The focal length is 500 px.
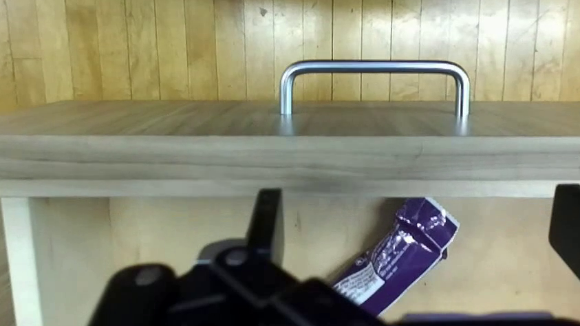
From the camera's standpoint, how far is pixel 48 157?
22.7 cm

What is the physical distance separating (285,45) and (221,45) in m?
0.124

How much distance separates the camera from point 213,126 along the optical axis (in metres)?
0.246

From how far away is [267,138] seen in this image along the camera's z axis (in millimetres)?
221

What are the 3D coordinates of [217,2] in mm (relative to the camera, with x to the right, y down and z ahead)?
(-140, -311, 981)

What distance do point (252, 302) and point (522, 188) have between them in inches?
6.80

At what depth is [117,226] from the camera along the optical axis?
358 mm

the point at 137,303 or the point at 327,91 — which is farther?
the point at 327,91

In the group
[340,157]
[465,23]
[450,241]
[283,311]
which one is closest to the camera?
[283,311]

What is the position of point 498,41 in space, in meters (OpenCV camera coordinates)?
(0.414, -0.242, 0.975)

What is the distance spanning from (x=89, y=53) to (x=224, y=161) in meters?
0.891

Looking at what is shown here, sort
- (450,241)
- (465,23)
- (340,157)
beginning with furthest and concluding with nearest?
(465,23), (450,241), (340,157)

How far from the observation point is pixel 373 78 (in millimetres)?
1004

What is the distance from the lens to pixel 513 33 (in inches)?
38.16

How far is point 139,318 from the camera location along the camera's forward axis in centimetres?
9.8

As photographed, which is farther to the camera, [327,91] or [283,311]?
[327,91]

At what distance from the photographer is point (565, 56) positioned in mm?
972

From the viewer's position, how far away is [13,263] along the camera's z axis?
258 millimetres

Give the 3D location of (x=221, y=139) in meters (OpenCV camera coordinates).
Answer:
(-0.030, -0.010, 0.221)

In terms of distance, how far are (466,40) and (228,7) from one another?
18.55 inches

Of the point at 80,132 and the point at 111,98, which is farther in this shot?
the point at 111,98

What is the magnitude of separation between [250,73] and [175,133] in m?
0.798

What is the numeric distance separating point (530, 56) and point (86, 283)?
0.938 metres
